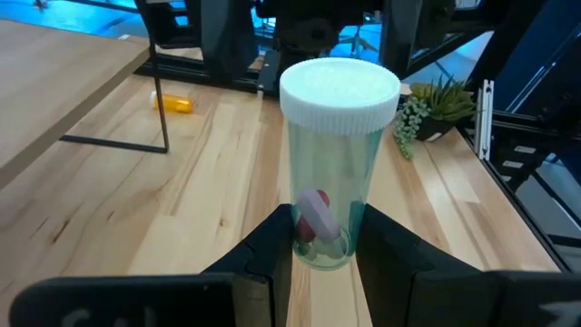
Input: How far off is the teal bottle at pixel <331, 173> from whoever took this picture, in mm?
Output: 65 mm
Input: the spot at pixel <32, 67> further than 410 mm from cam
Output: nope
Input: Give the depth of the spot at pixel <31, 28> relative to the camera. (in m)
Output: 0.30 m
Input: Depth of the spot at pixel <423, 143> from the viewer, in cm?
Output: 55 cm
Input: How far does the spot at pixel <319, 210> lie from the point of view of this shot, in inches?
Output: 3 in
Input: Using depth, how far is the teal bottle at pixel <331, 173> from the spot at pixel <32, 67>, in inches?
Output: 12 in
